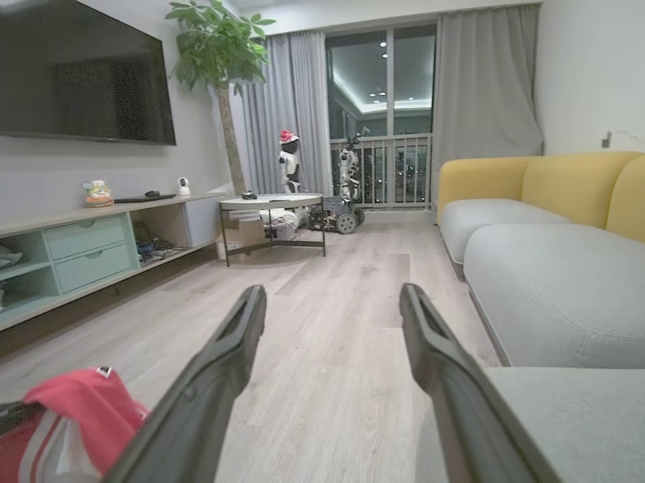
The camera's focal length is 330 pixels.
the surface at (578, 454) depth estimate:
1.1 ft
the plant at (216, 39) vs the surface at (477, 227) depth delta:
3.0 ft
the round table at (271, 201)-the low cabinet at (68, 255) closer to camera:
the low cabinet
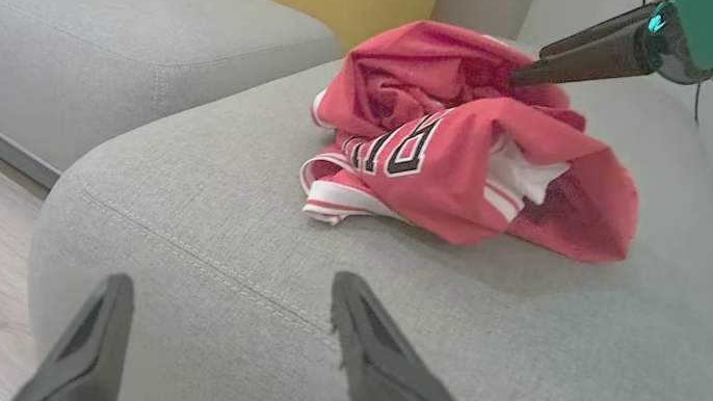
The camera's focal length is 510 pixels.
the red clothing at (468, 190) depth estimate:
1.0 ft
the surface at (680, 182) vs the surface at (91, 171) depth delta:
0.8 ft
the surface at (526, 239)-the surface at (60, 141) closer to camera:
the surface at (526, 239)
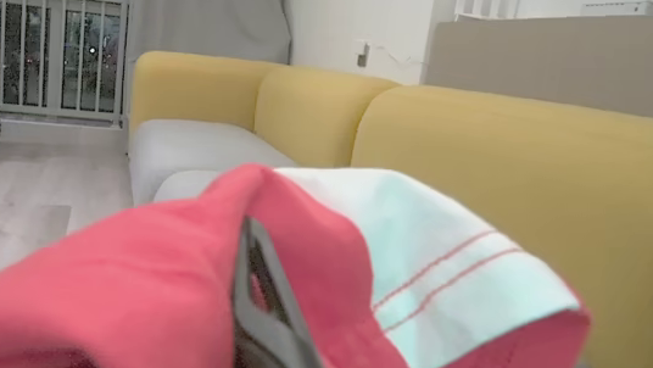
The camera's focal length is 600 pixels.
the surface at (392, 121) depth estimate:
5.7 ft
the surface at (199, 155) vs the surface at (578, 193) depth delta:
3.0 ft
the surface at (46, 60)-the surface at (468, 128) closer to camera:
the surface at (468, 128)
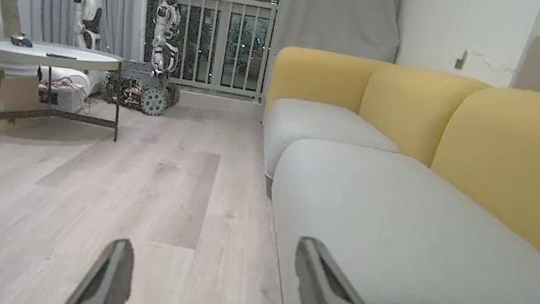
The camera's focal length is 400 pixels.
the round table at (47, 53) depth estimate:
6.8 ft
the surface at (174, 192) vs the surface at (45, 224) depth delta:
1.7 ft
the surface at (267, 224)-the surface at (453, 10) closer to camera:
the surface at (267, 224)
